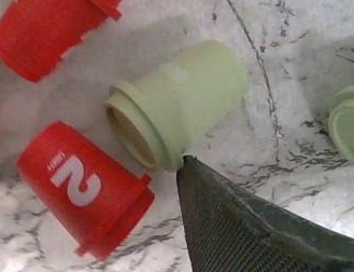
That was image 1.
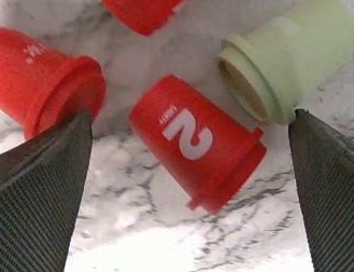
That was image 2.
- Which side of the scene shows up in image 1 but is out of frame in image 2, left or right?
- Right.
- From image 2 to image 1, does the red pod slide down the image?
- Yes.
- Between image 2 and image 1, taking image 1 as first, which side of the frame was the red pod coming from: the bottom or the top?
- The bottom.
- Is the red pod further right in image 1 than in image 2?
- No.
